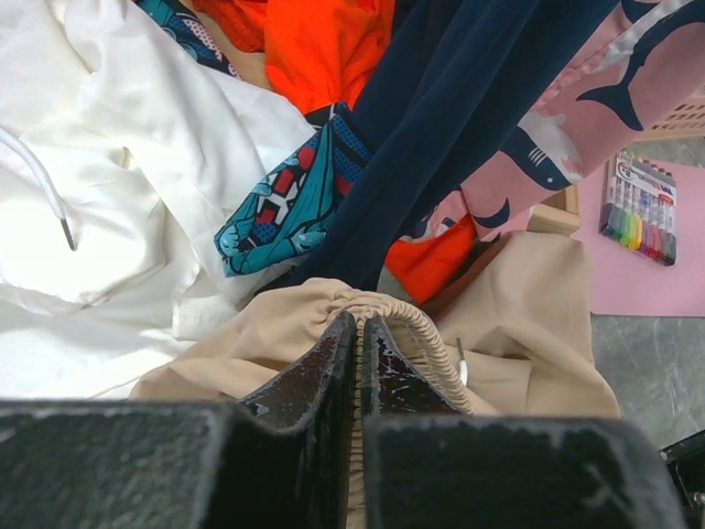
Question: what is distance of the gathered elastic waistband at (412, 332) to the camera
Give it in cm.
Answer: 16.0 centimetres

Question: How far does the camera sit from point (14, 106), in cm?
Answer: 30.0 centimetres

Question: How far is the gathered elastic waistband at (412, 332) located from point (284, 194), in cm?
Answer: 21.1 centimetres

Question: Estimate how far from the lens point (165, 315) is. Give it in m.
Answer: 0.357 metres

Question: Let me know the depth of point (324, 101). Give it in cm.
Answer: 43.1 centimetres

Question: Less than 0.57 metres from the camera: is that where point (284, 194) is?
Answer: yes

